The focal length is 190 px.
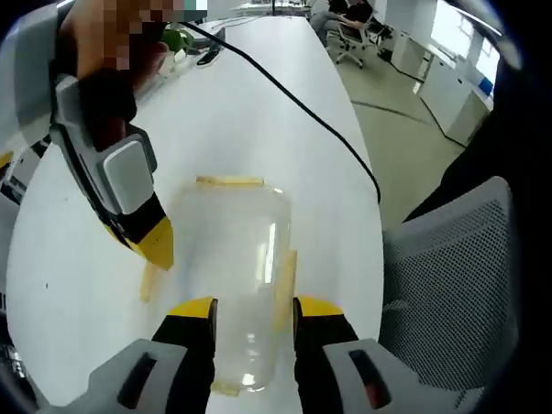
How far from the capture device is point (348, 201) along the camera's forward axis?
0.236 metres

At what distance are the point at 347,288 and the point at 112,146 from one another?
0.750 feet

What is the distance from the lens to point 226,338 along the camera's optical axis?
16.5 centimetres

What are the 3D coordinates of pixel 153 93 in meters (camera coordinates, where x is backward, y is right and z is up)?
(-0.381, -0.325, 0.309)

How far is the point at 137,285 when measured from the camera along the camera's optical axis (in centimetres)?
18.5

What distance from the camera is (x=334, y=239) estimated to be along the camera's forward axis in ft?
0.705

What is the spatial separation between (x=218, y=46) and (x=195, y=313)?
757mm

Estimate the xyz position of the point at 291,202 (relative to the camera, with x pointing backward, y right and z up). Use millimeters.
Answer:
(-235, 18, 5)

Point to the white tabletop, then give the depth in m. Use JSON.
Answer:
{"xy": [270, 123], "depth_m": 0.299}

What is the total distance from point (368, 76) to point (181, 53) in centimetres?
236.2

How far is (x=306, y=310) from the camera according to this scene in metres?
0.095

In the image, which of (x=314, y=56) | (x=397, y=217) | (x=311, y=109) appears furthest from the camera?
(x=397, y=217)

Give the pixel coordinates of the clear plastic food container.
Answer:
(242, 278)

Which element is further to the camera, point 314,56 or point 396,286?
point 314,56

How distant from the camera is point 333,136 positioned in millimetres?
286

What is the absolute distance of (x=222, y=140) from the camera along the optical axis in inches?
11.13

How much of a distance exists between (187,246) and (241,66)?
46.7cm

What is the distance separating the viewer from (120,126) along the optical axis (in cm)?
6.0

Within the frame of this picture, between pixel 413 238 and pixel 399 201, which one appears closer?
pixel 413 238
